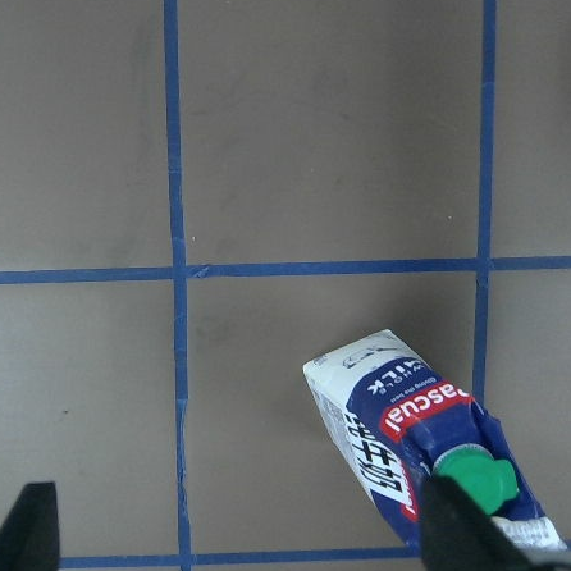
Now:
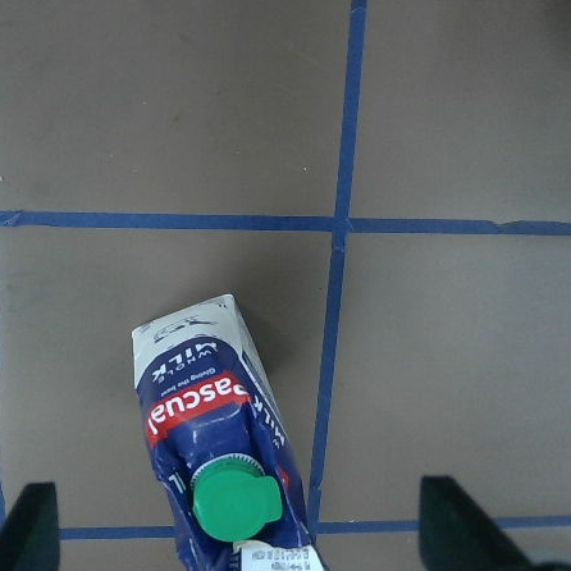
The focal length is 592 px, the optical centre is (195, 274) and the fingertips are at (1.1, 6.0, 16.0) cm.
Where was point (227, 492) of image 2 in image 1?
[470, 474]
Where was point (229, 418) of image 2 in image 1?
[459, 415]
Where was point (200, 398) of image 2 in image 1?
[430, 401]
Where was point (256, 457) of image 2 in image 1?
[487, 446]
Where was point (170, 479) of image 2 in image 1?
[421, 465]
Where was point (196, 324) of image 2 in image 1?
[384, 350]
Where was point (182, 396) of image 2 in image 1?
[413, 400]
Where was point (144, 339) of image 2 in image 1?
[327, 368]
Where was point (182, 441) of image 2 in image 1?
[421, 436]
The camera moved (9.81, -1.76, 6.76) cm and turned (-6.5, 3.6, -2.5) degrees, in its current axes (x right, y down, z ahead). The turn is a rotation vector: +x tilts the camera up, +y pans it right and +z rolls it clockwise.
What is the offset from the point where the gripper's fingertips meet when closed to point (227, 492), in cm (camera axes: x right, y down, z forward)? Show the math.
Match in image 1: (470, 474)
Lens distortion: small
Without the rotation = (470, 474) rotated by (6.5, -3.6, 2.5) degrees = (411, 408)
Parallax in x = 411 − 227 = 184 px
Pixels from centre = 411 − 195 = 216 px
Depth = (focal length × move right − pixels from centre × move ahead) ÷ parallax = (592 × 9.81 − 216 × 6.76) ÷ 184 = (5807.52 − 1460.16) ÷ 184 = 4347.36 ÷ 184 = 23.6 cm
Right of the camera = (x − centre x) × depth ÷ focal length = (227 − 195) × 23.6 ÷ 592 = 1.3 cm
Down from the camera = (y − centre y) × depth ÷ focal length = (492 − 274) × 23.6 ÷ 592 = 8.7 cm
Offset = (right, down, depth) − fingertips = (1.3, 8.7, 23.6) − (1.1, 6.0, 16.0) = (0.2, 2.7, 7.6) cm
Between the fingers? no
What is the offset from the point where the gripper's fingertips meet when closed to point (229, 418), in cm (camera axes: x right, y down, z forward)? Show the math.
Match in image 1: (459, 415)
Lens distortion: small
Without the rotation = (459, 415) rotated by (6.5, -3.6, 2.5) degrees = (406, 353)
Parallax in x = 406 − 229 = 177 px
Pixels from centre = 406 − 195 = 211 px
Depth = (focal length × move right − pixels from centre × move ahead) ÷ parallax = (592 × 9.81 − 211 × 6.76) ÷ 177 = (5807.52 − 1426.36) ÷ 177 = 4381.16 ÷ 177 = 24.8 cm
Right of the camera = (x − centre x) × depth ÷ focal length = (229 − 195) × 24.8 ÷ 592 = 1.4 cm
Down from the camera = (y − centre y) × depth ÷ focal length = (418 − 274) × 24.8 ÷ 592 = 6.0 cm
Offset = (right, down, depth) − fingertips = (1.4, 6.0, 24.8) − (1.1, 6.0, 16.0) = (0.3, 0.0, 8.8) cm
Between the fingers? no
